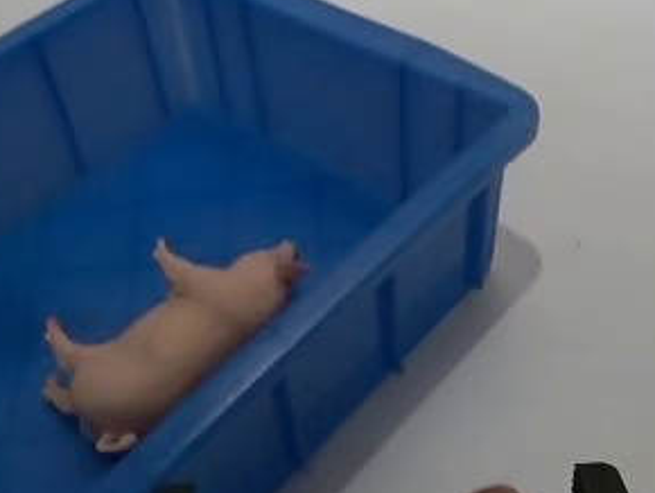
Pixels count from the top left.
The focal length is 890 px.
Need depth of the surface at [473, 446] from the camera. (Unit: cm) 28 cm.
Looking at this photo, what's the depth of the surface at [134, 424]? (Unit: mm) 267 mm.
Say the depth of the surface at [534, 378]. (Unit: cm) 29 cm.
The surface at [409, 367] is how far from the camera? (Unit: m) 0.30 m.
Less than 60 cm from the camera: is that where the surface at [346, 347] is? Yes.
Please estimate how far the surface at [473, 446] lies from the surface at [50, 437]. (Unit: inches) 5 in.
